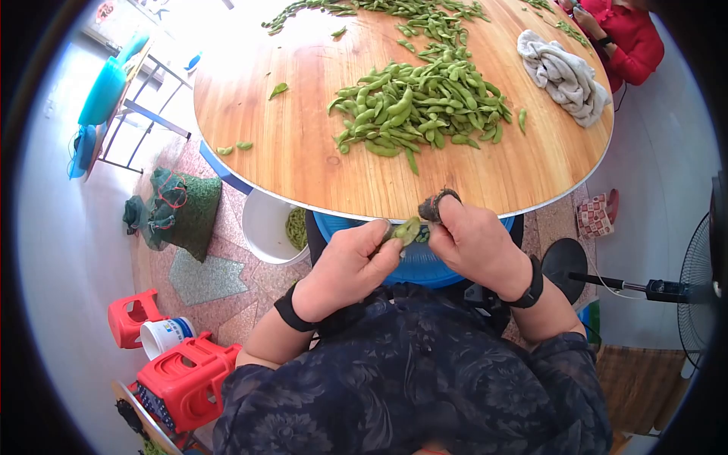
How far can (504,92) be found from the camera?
11.42 inches

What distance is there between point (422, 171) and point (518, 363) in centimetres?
26.0

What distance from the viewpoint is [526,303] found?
0.216m

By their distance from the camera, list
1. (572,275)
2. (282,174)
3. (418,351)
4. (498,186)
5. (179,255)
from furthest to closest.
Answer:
1. (179,255)
2. (572,275)
3. (282,174)
4. (498,186)
5. (418,351)

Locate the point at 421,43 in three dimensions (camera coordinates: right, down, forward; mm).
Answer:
(87, -334, 311)

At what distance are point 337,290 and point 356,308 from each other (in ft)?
0.234

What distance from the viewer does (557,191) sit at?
27.2cm

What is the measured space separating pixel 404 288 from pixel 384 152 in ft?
0.680

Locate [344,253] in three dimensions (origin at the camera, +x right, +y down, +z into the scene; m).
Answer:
(-0.027, 0.022, 0.218)

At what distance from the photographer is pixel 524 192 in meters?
0.279

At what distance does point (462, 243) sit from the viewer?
0.213 m

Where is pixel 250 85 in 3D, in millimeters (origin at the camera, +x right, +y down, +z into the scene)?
(-241, -283, 344)

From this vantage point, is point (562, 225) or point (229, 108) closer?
point (229, 108)

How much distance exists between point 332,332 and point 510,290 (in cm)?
21.2

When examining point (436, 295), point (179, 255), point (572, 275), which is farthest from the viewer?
point (179, 255)

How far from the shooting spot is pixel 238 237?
1.141 m

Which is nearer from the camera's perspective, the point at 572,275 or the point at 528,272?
the point at 528,272

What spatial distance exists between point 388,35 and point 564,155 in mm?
377

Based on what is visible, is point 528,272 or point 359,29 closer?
point 528,272

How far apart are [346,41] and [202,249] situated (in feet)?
4.372

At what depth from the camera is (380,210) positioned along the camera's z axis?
301 millimetres

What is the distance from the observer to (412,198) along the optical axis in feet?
0.973

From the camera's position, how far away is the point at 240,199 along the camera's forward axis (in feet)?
3.827
